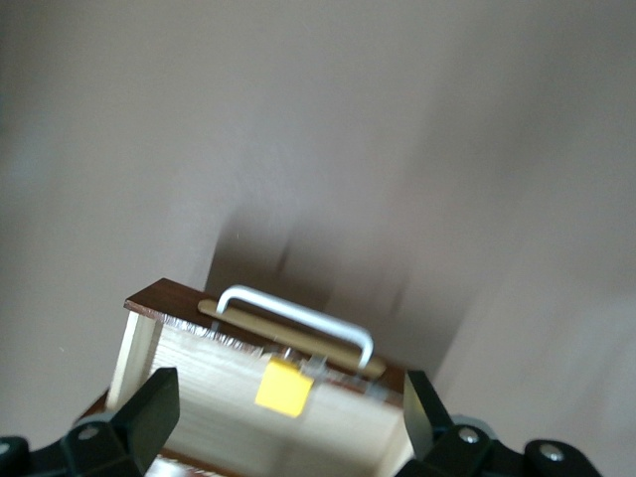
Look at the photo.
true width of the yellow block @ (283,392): 4.9 cm
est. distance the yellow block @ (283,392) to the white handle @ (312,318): 8.2 cm
